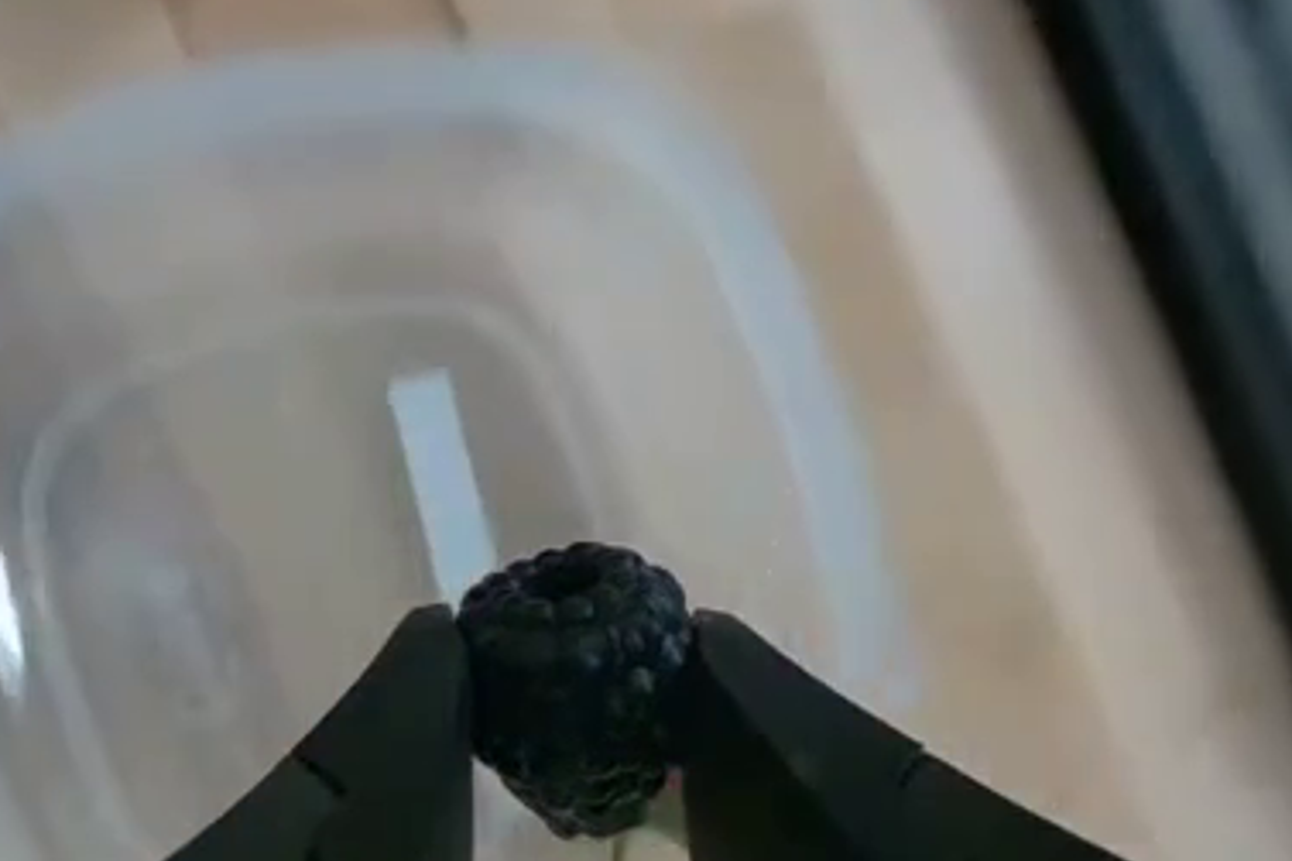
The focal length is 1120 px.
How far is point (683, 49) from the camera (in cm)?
25.7
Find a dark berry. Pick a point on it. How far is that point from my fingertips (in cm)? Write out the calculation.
Where the fingertips would meet: at (598, 662), depth ≈ 10.9 cm
Dark berry: at (577, 629), depth ≈ 10.2 cm
Ahead = object depth - fingertip depth = 10.2 - 10.9 = -0.7 cm
Right of the fingertips ≈ -0.3 cm
Down from the fingertips ≈ -0.4 cm
Straight-line distance = sqrt(ahead^2 + right^2 + down^2) = sqrt((-0.7)^2 + (-0.3)^2 + (-0.4)^2) = 0.9 cm
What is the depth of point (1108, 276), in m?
0.275
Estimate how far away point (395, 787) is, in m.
0.070
